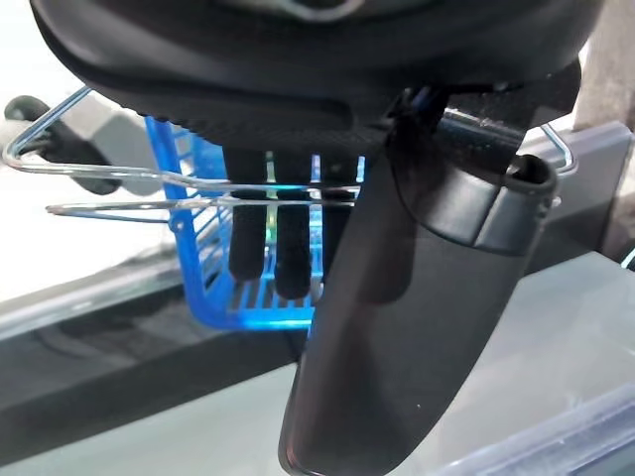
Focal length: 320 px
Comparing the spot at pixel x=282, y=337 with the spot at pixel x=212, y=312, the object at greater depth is the spot at pixel x=282, y=337.
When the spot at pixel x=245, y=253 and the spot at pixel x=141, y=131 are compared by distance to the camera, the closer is the spot at pixel x=245, y=253.
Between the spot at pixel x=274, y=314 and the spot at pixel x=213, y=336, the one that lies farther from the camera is the spot at pixel x=213, y=336.
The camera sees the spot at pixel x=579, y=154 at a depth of 61.8 cm.
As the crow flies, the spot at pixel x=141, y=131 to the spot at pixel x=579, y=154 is 81.3 cm.
